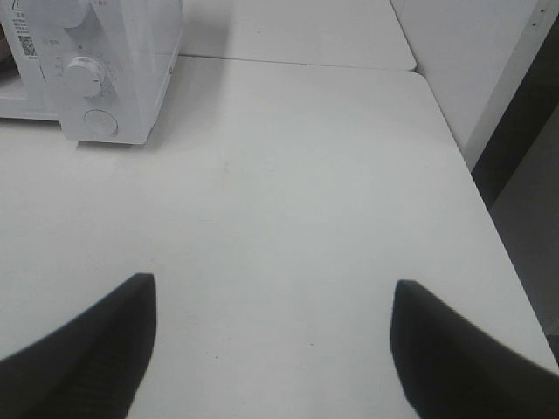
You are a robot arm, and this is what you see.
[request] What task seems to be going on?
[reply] No clear task is visible; the gripper is open over a bare white surface, holding nothing.
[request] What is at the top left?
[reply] It is a light grey box-like device with round dials or knobs on its front.
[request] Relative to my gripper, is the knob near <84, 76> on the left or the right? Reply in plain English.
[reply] Left, I think.
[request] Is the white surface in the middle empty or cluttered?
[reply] Empty.
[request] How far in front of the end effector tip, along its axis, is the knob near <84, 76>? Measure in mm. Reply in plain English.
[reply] 353mm from the fingertips.
